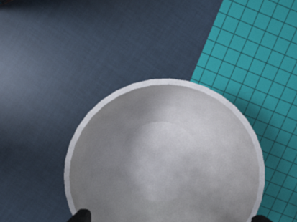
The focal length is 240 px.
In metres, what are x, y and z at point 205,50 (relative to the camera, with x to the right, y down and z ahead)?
(0.041, -0.042, 0.174)

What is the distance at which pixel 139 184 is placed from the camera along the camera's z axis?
0.17 meters

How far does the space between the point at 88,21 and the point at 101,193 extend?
121 mm

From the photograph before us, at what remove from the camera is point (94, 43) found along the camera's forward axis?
0.569 ft

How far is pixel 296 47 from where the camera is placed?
174 mm

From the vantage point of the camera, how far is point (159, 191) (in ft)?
0.56

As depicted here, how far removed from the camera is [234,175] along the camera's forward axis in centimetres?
15.1

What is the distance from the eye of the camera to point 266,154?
0.578 feet

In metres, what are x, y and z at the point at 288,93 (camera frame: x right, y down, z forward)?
(0.102, -0.012, 0.175)

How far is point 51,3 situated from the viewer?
17.3 centimetres

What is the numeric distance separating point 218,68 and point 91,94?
0.310 feet

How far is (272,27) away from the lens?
0.569 feet
